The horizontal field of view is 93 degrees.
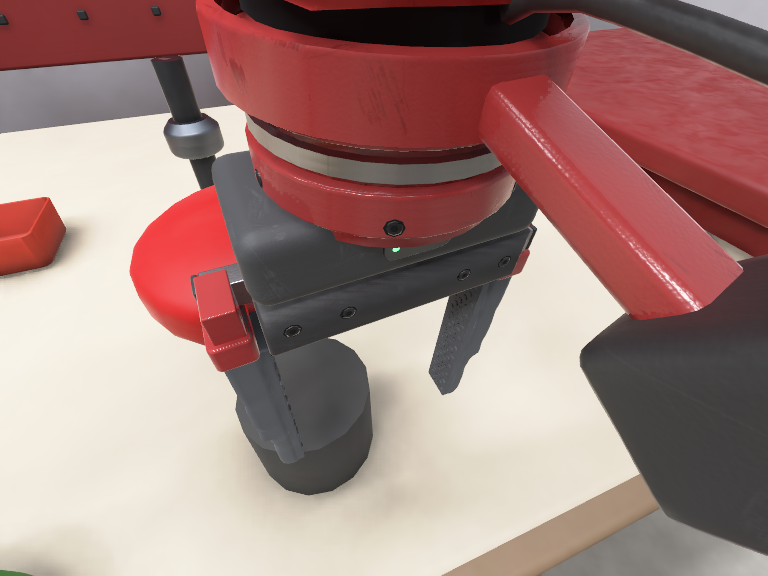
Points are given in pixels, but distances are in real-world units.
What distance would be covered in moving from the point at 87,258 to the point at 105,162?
31.8 cm

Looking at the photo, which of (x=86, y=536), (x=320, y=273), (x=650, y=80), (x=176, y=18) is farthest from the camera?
(x=176, y=18)

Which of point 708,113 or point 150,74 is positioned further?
point 150,74

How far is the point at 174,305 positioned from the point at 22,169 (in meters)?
0.823

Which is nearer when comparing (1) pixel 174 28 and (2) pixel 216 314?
(2) pixel 216 314

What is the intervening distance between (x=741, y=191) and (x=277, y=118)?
576 mm

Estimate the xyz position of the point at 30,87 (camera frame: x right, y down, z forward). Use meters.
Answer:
(-1.643, -0.932, 1.702)

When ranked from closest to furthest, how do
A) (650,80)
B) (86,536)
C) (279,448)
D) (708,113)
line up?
(279,448)
(86,536)
(708,113)
(650,80)

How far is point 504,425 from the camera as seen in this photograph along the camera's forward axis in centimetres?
30.3

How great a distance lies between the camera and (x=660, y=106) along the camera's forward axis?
1.989 ft

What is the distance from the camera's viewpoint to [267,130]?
0.065m

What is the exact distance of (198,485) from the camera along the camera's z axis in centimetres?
27.2

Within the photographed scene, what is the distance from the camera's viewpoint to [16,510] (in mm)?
261

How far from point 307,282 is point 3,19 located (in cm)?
144.2

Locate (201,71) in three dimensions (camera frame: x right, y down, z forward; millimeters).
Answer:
(-945, -1121, 1896)

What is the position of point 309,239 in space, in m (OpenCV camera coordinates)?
(-0.015, -0.010, 0.074)

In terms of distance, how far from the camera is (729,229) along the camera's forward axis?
1.563 ft

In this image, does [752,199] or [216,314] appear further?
[752,199]

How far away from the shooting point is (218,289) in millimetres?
99

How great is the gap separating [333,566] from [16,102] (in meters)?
2.481

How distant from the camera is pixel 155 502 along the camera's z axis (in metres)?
0.264

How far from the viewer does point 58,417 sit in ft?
1.026

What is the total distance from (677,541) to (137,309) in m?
1.391
